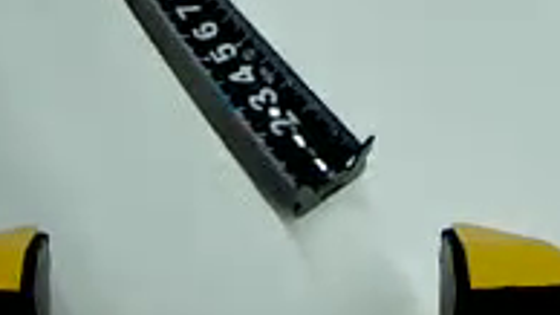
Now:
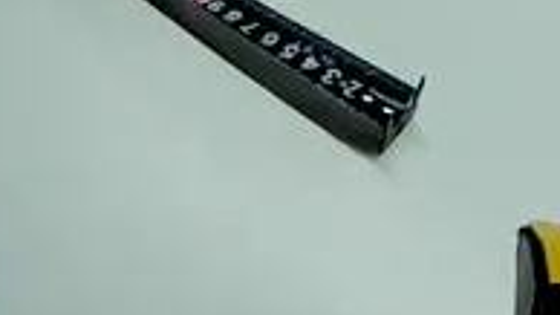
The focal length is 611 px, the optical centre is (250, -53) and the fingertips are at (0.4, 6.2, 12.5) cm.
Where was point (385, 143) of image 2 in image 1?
[306, 206]
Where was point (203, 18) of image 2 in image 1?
out of view
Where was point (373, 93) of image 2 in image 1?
[308, 137]
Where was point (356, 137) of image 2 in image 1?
[274, 191]
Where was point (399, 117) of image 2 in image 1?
[334, 176]
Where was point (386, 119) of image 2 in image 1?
[312, 179]
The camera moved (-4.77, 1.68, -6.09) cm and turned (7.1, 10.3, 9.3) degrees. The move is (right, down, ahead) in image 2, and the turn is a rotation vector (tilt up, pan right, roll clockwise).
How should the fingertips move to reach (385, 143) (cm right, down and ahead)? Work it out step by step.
In image 1: (306, 206)
Lens distortion: noticeable, but triangulation still works here
Without the rotation = (306, 206) rotated by (-7.1, -10.3, -9.3) degrees = (246, 294)
Parallax in y = 294 - 143 = 151 px
Pixels from centre = 294 - (-53) = 347 px
Depth = (focal length * move down - pixels from centre * move ahead) / parallax = (611 * 1.68 - 347 * (-6.09)) / 151 = (1026.48 - (-2113.23)) / 151 = 3139.71 / 151 = 20.8 cm
Right of the camera: about 4.9 cm
Down from the camera: about 7.0 cm
Offset = (right, down, depth) - fingertips = (4.9, 7.0, 20.8) - (0.4, 6.2, 12.5) = (4.5, 0.8, 8.3) cm
Between the fingers? no
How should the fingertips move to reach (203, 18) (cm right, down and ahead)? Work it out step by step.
In image 1: out of view, so can't triangulate
Depth: about 25.0 cm
Right of the camera = (x - centre x) * depth / focal length = (203 - 250) * 25.0 / 611 = -1.9 cm
Down from the camera = (y - centre y) * depth / focal length = (18 - (-53)) * 25.0 / 611 = 2.9 cm
Offset = (right, down, depth) - fingertips = (-1.9, 2.9, 25.0) - (0.4, 6.2, 12.5) = (-2.3, -3.3, 12.5) cm
Between the fingers? no
